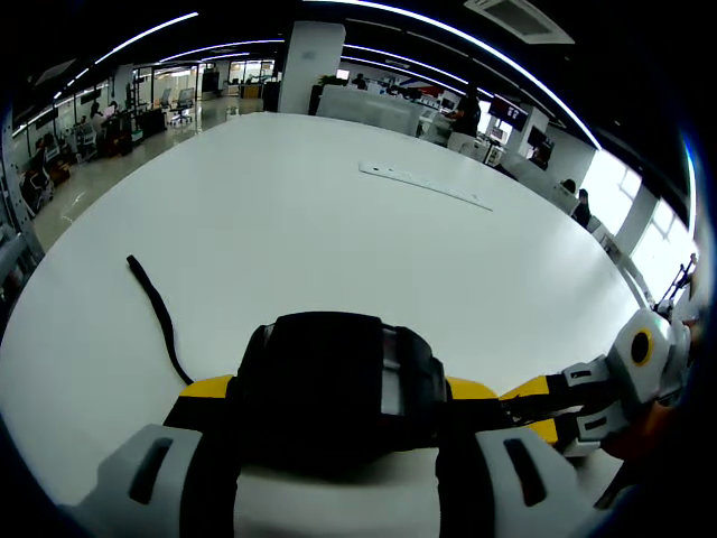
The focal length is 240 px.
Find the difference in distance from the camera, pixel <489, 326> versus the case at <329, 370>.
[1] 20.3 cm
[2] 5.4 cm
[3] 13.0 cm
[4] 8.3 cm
[3]

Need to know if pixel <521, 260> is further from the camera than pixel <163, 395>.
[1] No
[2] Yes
[2]

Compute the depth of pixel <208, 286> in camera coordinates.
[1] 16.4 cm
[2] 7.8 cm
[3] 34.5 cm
[1]

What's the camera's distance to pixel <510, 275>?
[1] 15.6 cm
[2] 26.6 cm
[2]

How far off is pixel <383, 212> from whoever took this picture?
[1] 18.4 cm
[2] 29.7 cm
[2]

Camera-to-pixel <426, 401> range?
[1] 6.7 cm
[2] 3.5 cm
[1]

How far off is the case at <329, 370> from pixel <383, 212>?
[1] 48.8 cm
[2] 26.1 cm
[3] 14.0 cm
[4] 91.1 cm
[2]

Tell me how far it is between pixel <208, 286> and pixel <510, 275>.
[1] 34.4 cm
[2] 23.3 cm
[1]

